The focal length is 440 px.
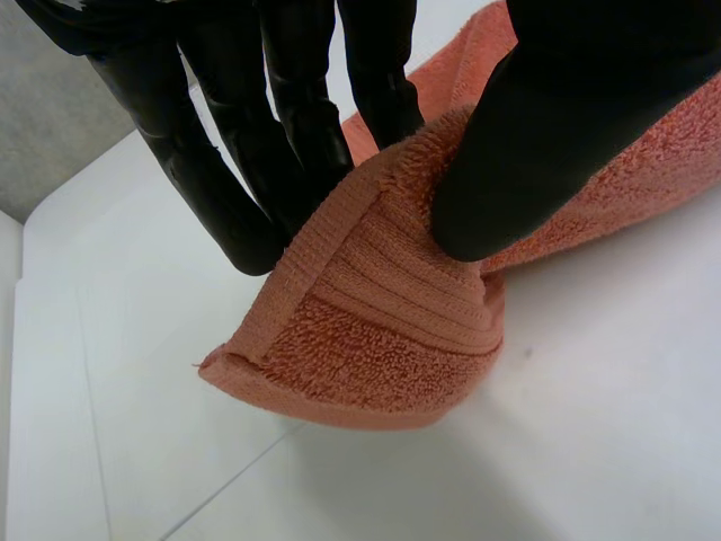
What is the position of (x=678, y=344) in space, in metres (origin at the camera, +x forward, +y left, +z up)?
(0.189, -0.137, -0.030)

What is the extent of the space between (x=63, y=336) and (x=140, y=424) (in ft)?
0.502

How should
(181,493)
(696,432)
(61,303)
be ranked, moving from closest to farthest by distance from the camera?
(696,432)
(181,493)
(61,303)

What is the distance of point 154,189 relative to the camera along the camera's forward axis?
476mm

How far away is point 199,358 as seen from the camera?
0.975 feet

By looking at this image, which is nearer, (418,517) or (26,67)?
(418,517)

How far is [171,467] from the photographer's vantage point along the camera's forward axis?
0.831ft

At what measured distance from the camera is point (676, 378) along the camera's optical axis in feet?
0.600

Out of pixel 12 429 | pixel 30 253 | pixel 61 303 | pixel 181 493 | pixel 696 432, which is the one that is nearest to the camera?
pixel 696 432

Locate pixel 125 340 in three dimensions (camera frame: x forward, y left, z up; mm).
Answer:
(340, 182, -52)

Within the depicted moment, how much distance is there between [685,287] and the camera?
20.1 centimetres

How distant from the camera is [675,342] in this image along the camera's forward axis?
0.191 m

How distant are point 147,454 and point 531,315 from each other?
237mm

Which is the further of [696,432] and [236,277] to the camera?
[236,277]

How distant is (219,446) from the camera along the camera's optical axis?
9.82 inches

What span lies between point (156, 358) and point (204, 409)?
7.1 cm

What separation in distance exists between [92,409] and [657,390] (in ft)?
1.111

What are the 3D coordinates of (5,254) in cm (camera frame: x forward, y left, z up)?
(50.0, 40.7, 2.3)

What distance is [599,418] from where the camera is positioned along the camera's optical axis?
7.30 inches

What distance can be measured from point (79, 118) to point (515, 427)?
639mm

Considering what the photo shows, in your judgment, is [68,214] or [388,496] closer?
[388,496]

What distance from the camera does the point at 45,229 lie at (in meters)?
0.535

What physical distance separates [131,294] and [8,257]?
244mm
